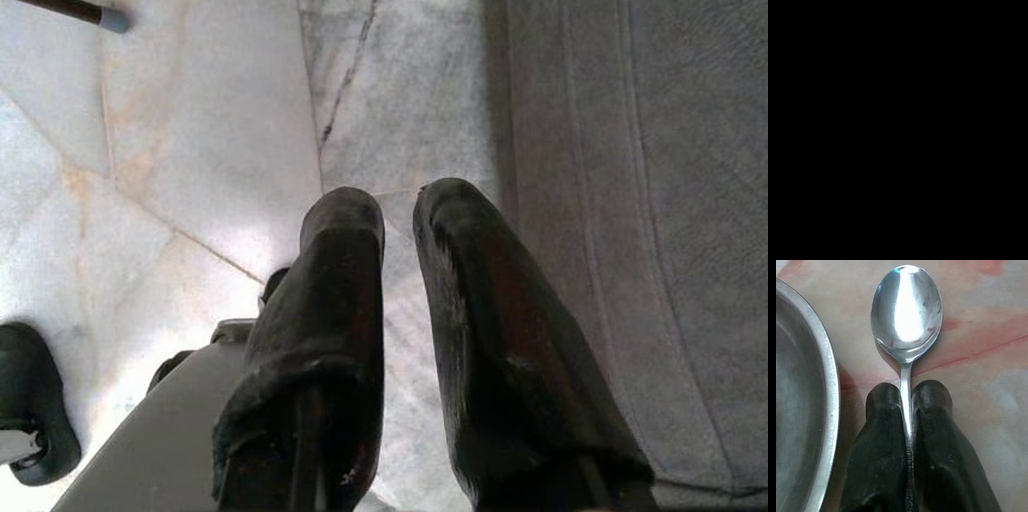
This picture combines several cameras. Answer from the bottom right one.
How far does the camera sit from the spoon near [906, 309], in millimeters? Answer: That's 118 mm.
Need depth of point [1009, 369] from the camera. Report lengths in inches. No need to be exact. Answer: Looks like 4 in.
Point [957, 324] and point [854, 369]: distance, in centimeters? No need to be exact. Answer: About 6 cm.
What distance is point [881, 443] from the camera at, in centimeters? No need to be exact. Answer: Maybe 6 cm.
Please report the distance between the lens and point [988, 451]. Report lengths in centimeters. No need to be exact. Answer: Roughly 9 cm from the viewpoint.
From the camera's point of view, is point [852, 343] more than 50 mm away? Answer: Yes
